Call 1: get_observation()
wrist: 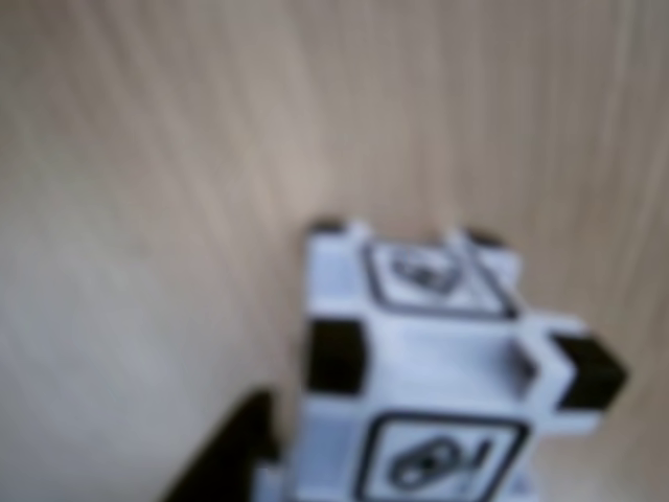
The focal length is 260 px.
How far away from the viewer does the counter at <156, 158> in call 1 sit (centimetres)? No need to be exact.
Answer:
8 cm
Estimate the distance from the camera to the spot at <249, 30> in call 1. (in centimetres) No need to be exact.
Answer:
7 cm
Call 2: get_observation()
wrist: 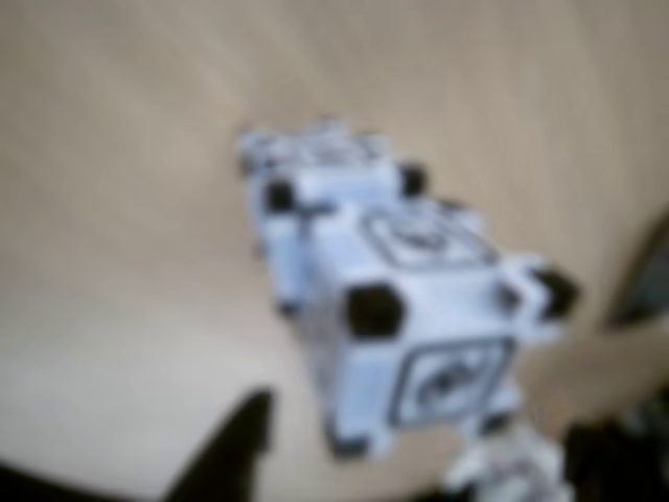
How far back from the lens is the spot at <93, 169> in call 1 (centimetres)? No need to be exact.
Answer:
8 cm
